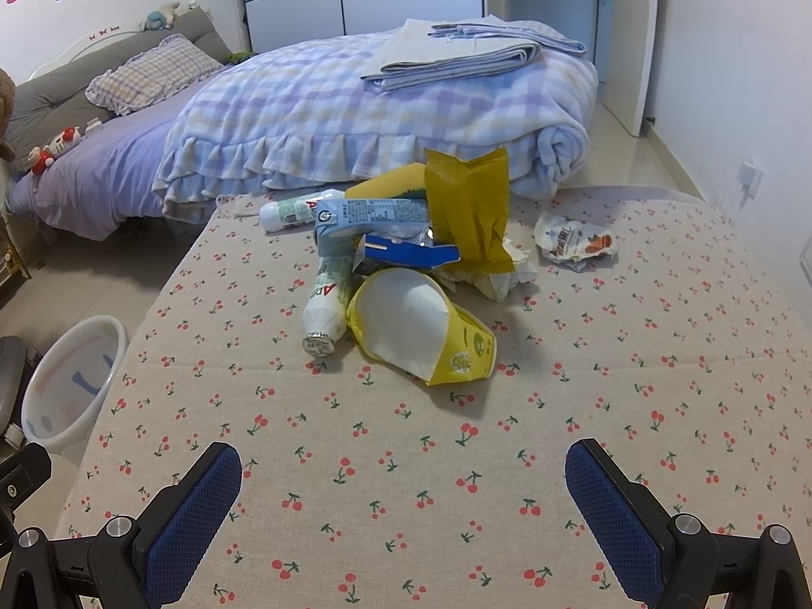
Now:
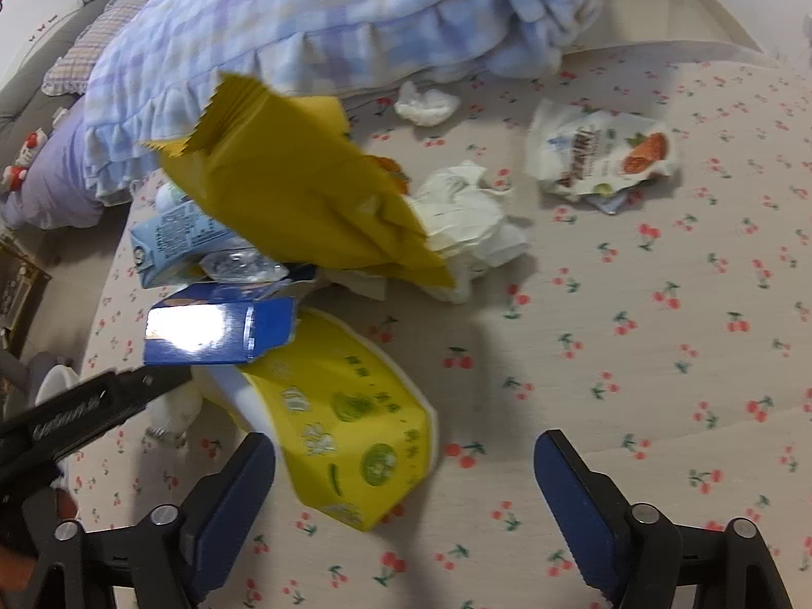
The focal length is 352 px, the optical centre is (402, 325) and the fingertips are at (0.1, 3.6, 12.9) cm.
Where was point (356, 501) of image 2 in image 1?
[471, 356]
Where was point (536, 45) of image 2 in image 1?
[544, 180]
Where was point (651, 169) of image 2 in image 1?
[601, 251]
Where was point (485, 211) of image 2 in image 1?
[521, 252]
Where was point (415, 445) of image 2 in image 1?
[489, 348]
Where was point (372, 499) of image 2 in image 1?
[476, 362]
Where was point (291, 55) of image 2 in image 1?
[406, 147]
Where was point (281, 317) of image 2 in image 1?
[449, 256]
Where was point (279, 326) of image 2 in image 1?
[449, 260]
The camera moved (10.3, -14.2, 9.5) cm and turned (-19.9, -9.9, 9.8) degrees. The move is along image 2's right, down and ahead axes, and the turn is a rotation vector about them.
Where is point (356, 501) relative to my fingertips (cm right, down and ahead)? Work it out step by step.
In image 1: (471, 356)
Lens distortion: significant, but it mostly cancels in the depth
With the camera's turn undone = (471, 356) rotated by (19.9, 9.9, -9.8) degrees = (535, 211)
Disparity in y = 211 - 501 = -290 px
Pixels from centre = 211 - 325 = -114 px
Depth = (focal length × move down - pixels from centre × move ahead) / disparity = (352 × (-14.2) - (-114) × 9.5) / (-290) = (-4998.4 - (-1083)) / (-290) = -3915.4 / (-290) = 13.5 cm
Right of the camera ≈ -1.9 cm
Down from the camera ≈ 7.4 cm
Offset = (right, down, depth) - fingertips = (-1.9, 7.4, 13.5) - (0.1, 3.6, 12.9) = (-2.0, 3.8, 0.6) cm
Would closing now pinch that exact spot? no
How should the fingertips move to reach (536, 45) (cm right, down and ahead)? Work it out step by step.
In image 1: (544, 180)
Lens distortion: too large to triangulate
Depth ≈ 16.8 cm
Right of the camera ≈ 9.0 cm
Down from the camera ≈ -18.8 cm
Offset = (right, down, depth) - fingertips = (9.0, -18.8, 16.8) - (0.1, 3.6, 12.9) = (8.9, -22.4, 3.9) cm
Would closing now pinch that exact spot? no
